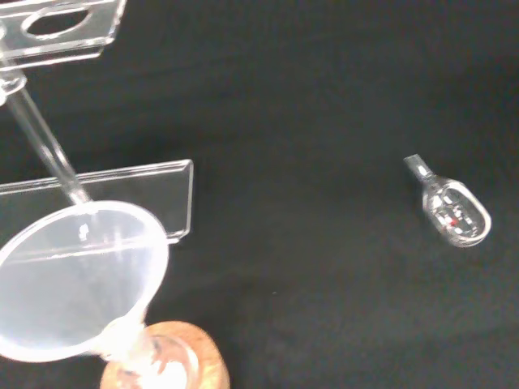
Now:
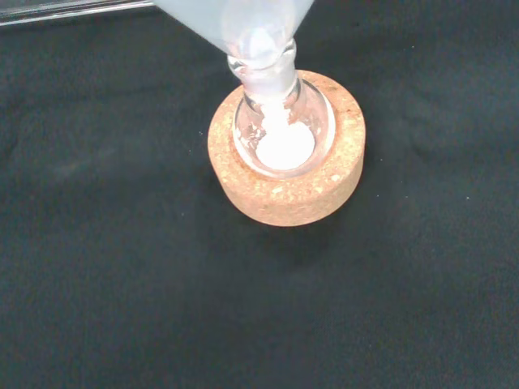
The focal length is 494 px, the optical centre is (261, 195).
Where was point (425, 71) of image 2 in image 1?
[283, 314]
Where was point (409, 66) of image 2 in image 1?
[272, 309]
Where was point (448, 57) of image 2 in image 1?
[300, 302]
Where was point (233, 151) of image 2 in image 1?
out of view
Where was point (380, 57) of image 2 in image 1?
[251, 300]
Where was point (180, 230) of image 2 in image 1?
out of view
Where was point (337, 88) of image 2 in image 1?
[204, 338]
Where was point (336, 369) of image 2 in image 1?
out of view
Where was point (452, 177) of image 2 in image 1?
out of view
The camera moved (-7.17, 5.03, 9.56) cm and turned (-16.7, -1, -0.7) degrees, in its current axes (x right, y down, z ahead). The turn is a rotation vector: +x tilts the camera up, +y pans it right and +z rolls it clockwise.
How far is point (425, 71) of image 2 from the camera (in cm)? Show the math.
Match in image 1: (283, 314)
Lens distortion: small
With the camera's turn undone = (283, 314) rotated by (16.7, 1, 0.7) degrees = (290, 168)
Disparity in x = 290 - 425 = -135 px
Pixels from centre = 290 - 261 = 29 px
Depth = (focal length * move right - pixels from centre * move ahead) / disparity = (494 * (-7.17) - 29 * 9.56) / (-135) = (-3541.98 - 277.24) / (-135) = -3819.22 / (-135) = 28.3 cm
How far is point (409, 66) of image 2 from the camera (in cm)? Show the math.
Match in image 1: (272, 309)
Lens distortion: small
With the camera's turn undone = (272, 309) rotated by (16.7, 1, 0.7) degrees = (280, 163)
Disparity in x = 280 - 409 = -129 px
Pixels from centre = 280 - 261 = 19 px
Depth = (focal length * move right - pixels from centre * move ahead) / disparity = (494 * (-7.17) - 19 * 9.56) / (-129) = (-3541.98 - 181.64) / (-129) = -3723.62 / (-129) = 28.9 cm
